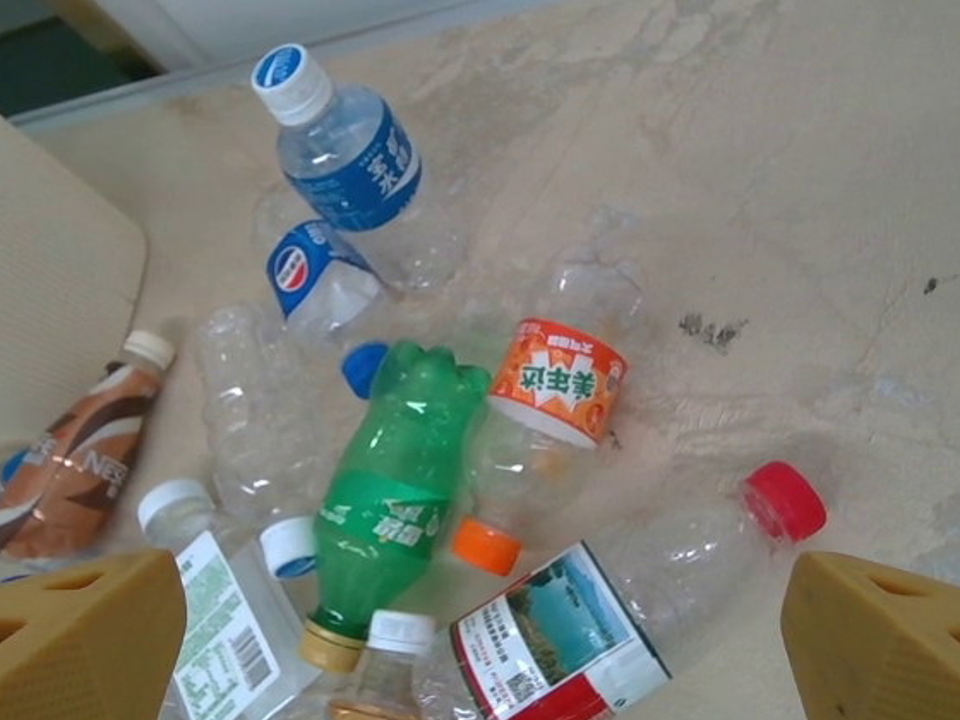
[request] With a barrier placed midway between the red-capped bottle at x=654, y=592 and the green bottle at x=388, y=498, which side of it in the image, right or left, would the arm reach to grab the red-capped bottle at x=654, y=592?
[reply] right
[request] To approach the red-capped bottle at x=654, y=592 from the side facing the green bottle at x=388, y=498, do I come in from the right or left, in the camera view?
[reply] left
